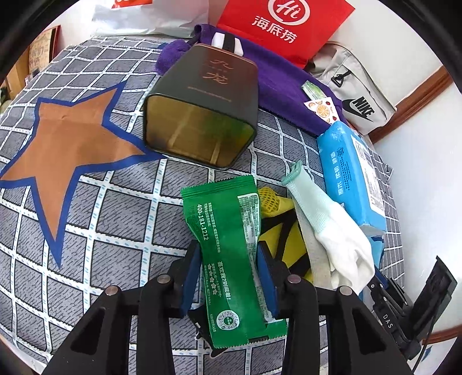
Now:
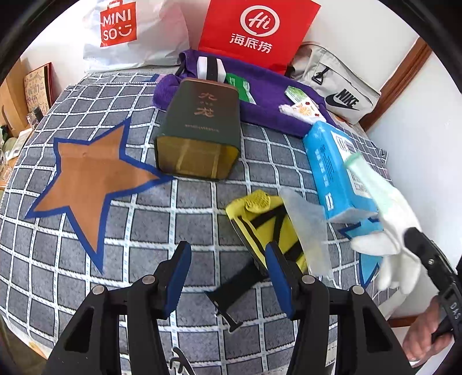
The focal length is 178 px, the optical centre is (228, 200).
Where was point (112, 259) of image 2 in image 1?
[72, 253]
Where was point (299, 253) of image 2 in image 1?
[306, 270]
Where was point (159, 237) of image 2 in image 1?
[132, 232]
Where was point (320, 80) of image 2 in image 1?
[340, 82]
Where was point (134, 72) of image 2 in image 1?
[142, 38]
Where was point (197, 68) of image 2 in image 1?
[212, 42]
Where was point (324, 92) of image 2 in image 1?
[342, 95]
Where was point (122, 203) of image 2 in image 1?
[93, 180]
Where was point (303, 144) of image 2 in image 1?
[317, 143]
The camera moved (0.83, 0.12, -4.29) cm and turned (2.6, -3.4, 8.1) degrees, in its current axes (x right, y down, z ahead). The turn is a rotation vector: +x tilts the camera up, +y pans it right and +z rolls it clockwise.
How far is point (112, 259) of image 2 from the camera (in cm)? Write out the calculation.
Same point in image 1: (72, 253)
Lens distortion: too large to triangulate
Depth ≈ 13.2 cm
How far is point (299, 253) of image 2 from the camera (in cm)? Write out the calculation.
Same point in image 1: (306, 270)
Lens distortion: too large to triangulate
Depth ≈ 17.4 cm
